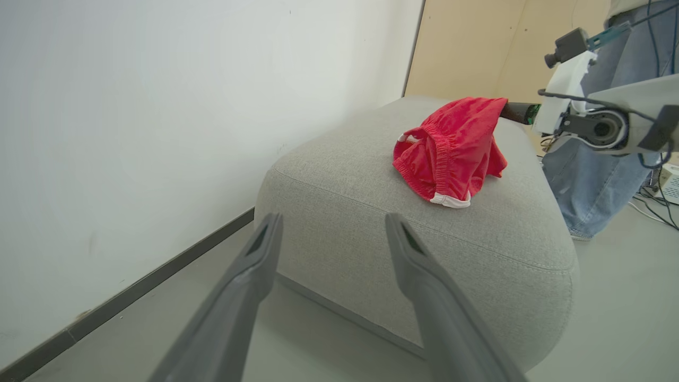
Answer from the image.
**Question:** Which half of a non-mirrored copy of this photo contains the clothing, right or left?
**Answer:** Right

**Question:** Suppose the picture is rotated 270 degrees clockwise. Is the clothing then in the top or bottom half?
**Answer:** Top

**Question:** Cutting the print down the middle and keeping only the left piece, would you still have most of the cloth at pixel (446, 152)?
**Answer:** No

